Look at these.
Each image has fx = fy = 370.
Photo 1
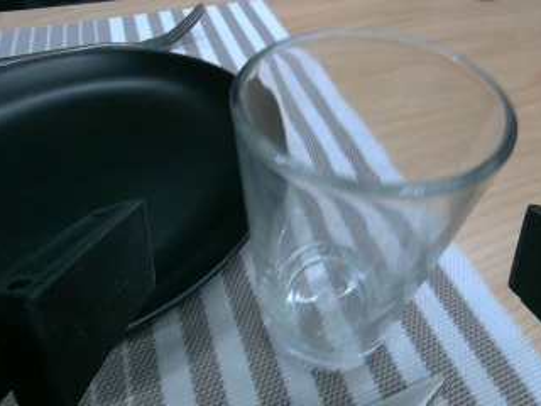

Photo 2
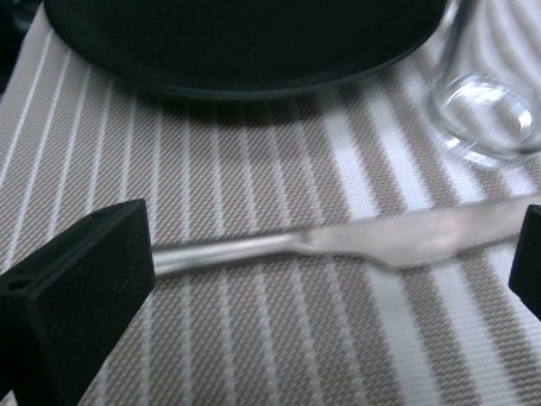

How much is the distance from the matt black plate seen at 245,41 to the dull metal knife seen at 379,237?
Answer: 131 millimeters
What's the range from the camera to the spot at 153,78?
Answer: 155 millimeters
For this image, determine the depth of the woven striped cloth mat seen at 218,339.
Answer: 120 millimeters
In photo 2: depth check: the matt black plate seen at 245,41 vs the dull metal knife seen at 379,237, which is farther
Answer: The matt black plate
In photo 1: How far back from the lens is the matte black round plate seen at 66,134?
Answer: 231 millimeters
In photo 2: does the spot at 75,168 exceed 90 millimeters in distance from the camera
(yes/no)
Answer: Yes
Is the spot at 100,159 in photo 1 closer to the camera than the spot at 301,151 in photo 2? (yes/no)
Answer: No
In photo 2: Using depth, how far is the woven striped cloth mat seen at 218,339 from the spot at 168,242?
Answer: 41 millimeters
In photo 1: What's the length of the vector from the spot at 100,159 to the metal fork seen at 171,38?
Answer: 150 millimeters
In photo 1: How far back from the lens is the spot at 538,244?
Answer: 74 millimeters
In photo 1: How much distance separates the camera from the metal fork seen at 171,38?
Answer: 316 millimeters
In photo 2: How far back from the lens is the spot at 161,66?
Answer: 166 millimeters
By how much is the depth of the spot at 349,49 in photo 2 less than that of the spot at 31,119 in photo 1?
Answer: 52 millimeters
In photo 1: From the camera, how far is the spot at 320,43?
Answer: 105 millimeters
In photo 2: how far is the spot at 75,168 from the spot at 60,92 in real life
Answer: 53 millimeters
